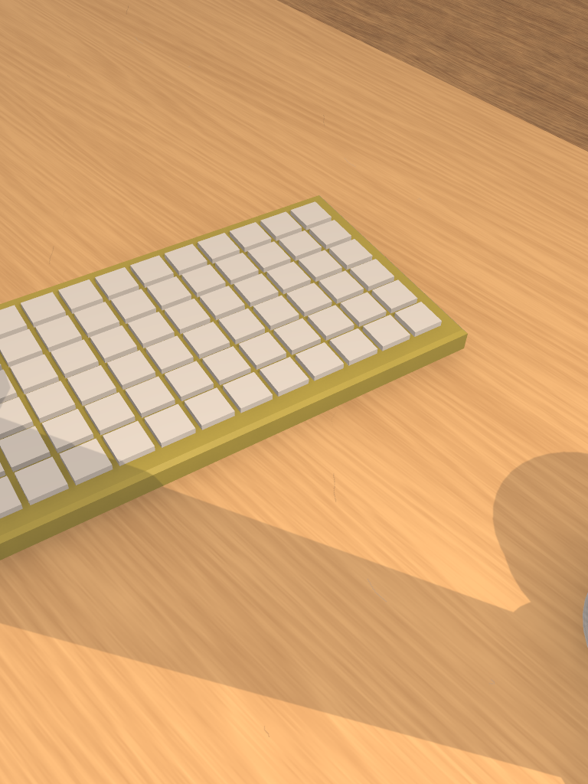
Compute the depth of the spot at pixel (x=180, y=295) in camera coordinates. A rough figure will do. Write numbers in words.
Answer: Four hundred twenty-five millimetres.
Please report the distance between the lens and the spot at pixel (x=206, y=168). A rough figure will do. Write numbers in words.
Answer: Five hundred twenty-nine millimetres.
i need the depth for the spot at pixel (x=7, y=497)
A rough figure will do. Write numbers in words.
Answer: Three hundred forty-two millimetres.
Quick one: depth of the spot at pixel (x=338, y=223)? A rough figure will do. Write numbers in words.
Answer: Four hundred seventy-four millimetres.
